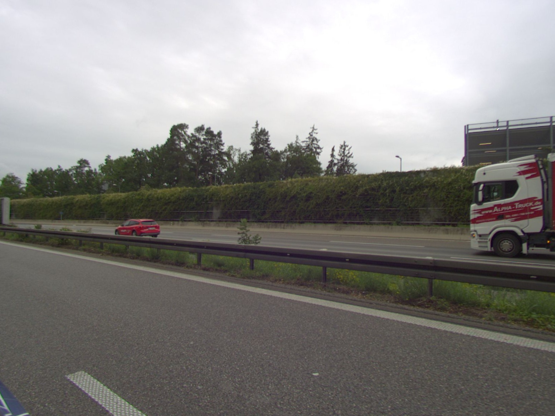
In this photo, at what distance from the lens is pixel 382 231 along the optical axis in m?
26.1

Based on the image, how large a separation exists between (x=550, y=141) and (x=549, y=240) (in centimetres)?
3995

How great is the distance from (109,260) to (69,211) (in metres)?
63.2

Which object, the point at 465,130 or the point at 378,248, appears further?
the point at 465,130

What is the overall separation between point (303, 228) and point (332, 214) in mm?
2851

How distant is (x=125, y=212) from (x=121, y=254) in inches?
1802

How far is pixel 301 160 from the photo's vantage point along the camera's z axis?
75454 mm

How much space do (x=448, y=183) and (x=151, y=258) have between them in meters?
21.4

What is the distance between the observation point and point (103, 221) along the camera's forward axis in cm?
5894

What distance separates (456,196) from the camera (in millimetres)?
24453

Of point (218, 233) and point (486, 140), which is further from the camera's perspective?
point (486, 140)

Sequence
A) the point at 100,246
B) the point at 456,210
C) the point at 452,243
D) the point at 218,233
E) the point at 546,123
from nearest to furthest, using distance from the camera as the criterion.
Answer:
the point at 100,246, the point at 452,243, the point at 456,210, the point at 218,233, the point at 546,123

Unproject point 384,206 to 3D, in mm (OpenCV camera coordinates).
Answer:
(8361, -85, 27933)

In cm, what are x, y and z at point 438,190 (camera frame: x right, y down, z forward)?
(1141, -118, 2540)

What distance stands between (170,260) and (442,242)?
18.3m

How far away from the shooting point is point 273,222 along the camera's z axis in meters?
35.7

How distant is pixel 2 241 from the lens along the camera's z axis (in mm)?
21281

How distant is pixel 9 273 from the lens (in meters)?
9.49

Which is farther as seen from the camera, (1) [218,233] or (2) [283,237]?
(1) [218,233]

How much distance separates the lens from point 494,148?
5420 cm

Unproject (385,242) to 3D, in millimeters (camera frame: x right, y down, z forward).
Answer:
(7162, 2226, 23637)

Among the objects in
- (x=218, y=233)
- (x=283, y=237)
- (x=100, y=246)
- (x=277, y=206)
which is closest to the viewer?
(x=100, y=246)

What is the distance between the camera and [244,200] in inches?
1500
